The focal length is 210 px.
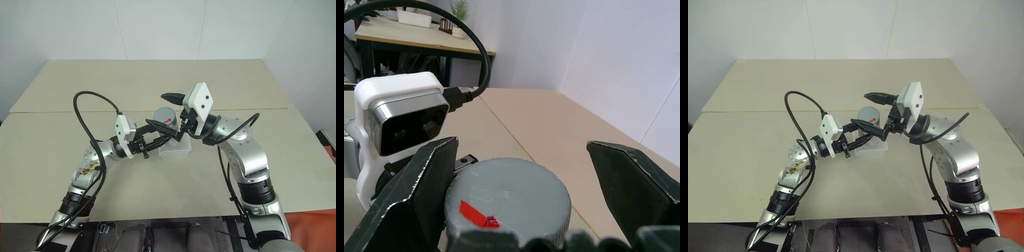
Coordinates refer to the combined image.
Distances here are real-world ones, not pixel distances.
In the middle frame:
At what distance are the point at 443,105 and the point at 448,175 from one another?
59 millimetres

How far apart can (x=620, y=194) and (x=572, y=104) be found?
2.521 feet

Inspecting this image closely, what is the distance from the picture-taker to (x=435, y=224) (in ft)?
0.218

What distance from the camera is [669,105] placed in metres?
0.567

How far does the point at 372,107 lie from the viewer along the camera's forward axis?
10.9 centimetres

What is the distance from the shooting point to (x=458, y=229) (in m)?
0.065

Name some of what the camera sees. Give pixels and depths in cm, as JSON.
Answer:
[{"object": "lid", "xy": [506, 202], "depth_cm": 7.7}]

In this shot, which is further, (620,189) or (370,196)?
(370,196)

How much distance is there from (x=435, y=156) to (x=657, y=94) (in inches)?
27.45

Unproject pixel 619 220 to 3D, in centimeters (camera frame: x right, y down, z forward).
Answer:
(4.1, 3.6, 7.7)

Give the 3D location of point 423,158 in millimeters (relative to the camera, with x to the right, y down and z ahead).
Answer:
(-29, 11, 69)

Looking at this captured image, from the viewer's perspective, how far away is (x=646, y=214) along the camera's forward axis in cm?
6.4

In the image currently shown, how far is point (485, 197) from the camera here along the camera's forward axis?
78 mm

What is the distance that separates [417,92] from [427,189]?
3.00 inches

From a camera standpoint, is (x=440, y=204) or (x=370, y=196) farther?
(x=370, y=196)

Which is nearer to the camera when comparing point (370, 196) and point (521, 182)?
point (521, 182)

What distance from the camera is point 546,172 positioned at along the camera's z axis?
0.301 feet

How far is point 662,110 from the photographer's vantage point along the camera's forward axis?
584 mm
